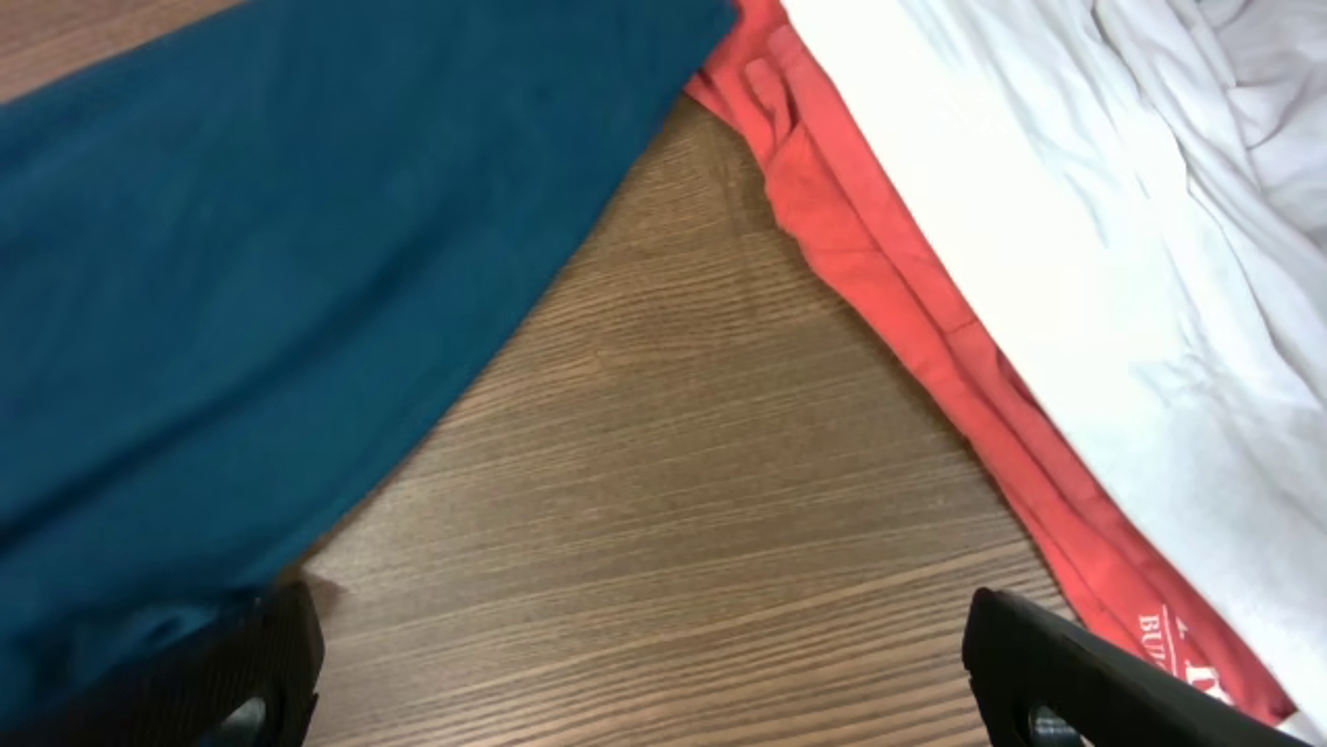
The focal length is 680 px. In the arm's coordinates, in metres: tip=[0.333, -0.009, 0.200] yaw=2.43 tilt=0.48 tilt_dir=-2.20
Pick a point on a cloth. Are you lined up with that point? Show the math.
Cloth: pixel (1145, 310)
Spot straight below the gripper: (679, 470)
Offset right in the picture ≈ 0.187 m
Offset up in the picture ≈ 0.068 m
Picture right, in the arm's axes = (cos(yaw), sin(yaw)) = (cos(2.43), sin(2.43)) = (-0.757, 0.653)
Picture up, in the arm's axes = (-sin(yaw), cos(yaw)) = (-0.653, -0.757)
Move = offset right × picture right + offset up × picture up = 0.187 × (-0.757, 0.653) + 0.068 × (-0.653, -0.757) = (-0.186, 0.071) m
Goal = tip + move = (0.333, -0.009) + (-0.186, 0.071) = (0.147, 0.062) m
Length of the move = √((-0.186)² + 0.071²) = 0.199 m
Lined up (within 0.02 m)? 0.199 ≥ 0.02, so no
